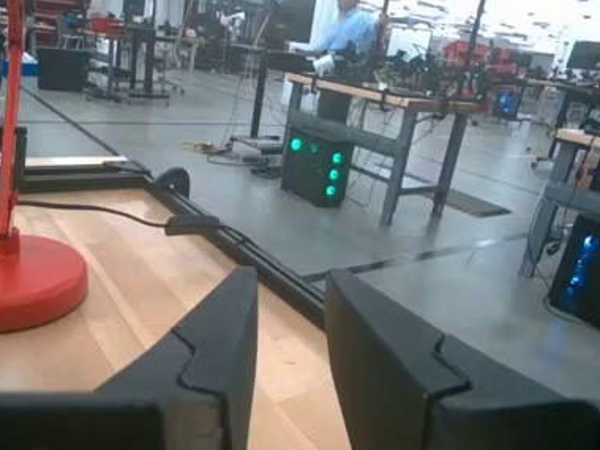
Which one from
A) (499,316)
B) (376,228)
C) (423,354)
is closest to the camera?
(423,354)

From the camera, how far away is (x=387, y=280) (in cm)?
250.7

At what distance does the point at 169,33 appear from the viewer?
15.829 ft

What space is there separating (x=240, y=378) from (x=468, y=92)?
363.1cm

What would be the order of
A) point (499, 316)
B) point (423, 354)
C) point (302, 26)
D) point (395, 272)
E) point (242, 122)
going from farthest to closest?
point (242, 122), point (302, 26), point (395, 272), point (499, 316), point (423, 354)

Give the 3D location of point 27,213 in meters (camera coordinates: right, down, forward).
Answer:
(-0.343, -0.014, 0.612)

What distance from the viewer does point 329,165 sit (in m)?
3.34

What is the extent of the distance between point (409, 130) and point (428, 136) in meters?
0.77

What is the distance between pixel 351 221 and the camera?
3.22 meters

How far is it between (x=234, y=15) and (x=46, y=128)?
213.8cm

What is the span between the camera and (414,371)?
6.6cm

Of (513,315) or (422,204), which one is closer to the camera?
(513,315)

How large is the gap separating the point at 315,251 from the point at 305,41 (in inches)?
67.52

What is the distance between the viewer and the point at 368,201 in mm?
3556

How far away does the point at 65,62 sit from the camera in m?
4.63

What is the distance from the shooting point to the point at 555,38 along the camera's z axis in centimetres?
456.9

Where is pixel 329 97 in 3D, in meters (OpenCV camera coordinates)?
(0.195, -0.898, 3.633)

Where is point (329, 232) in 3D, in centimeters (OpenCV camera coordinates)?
(15.8, 4.3, 297.9)

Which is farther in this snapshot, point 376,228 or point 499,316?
point 376,228

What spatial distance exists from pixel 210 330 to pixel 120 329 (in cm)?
37.8

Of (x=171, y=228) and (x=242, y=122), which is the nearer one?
(x=171, y=228)

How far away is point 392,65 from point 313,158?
2.551 feet

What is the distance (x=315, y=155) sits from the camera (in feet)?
11.21
